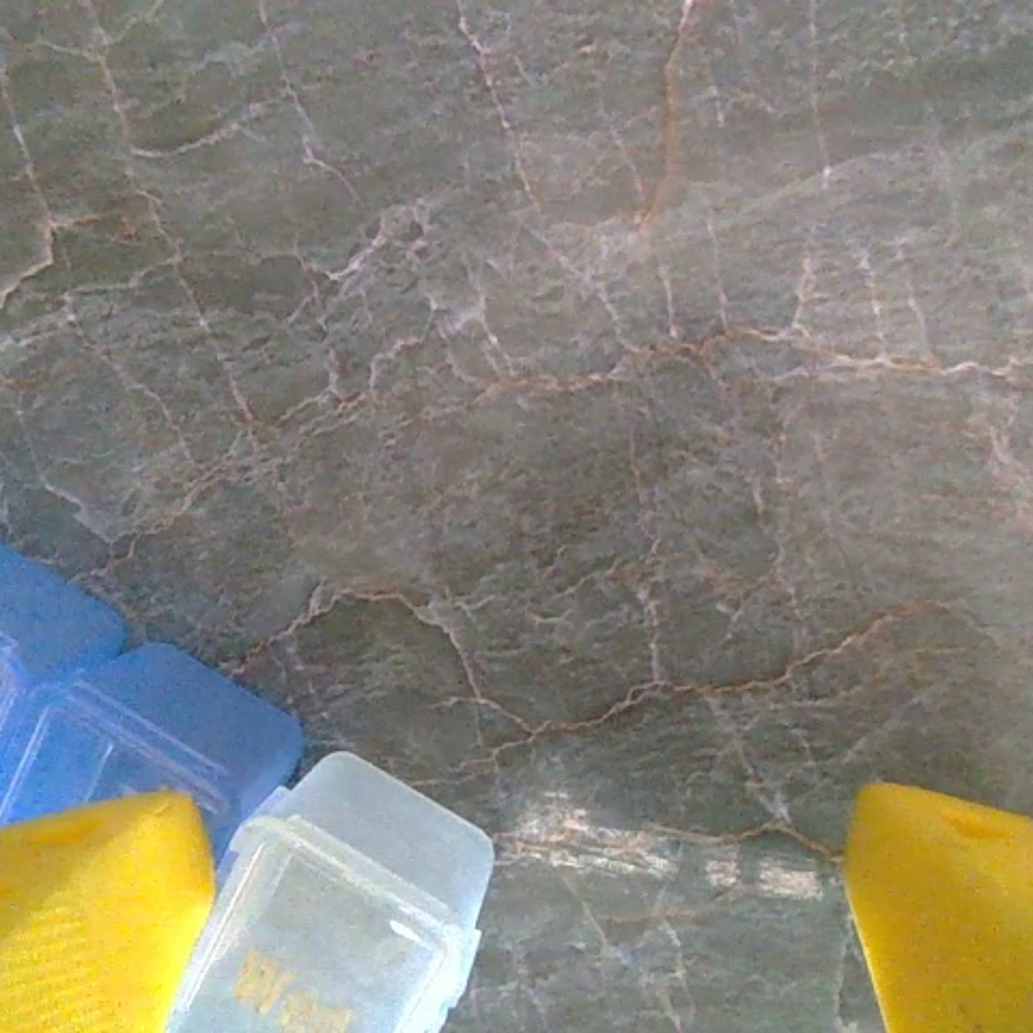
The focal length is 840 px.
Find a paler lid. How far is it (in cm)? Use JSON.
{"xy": [351, 904], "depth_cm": 9.0}
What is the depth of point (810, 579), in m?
0.10
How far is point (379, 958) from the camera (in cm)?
9.0
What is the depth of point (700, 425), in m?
0.10
